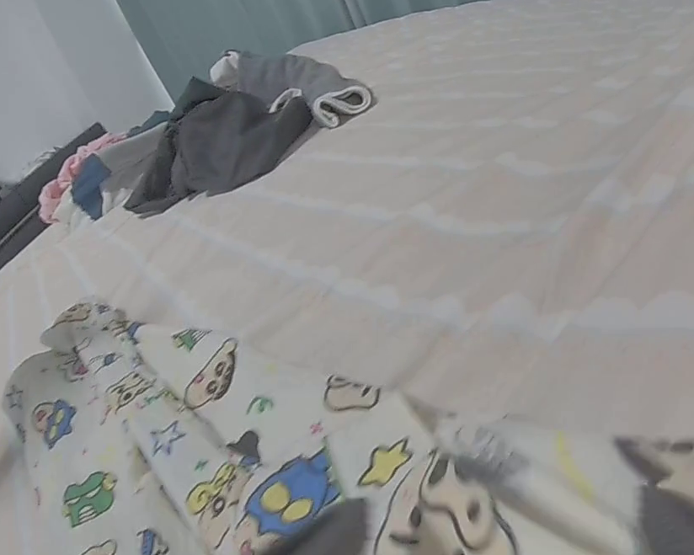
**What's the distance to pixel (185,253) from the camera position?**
0.516 m

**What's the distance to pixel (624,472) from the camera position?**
0.087 m

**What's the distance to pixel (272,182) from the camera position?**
0.558 m

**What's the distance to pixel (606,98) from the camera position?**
0.331 m

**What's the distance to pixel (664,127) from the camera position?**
0.188 m

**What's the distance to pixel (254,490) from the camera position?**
0.181 m

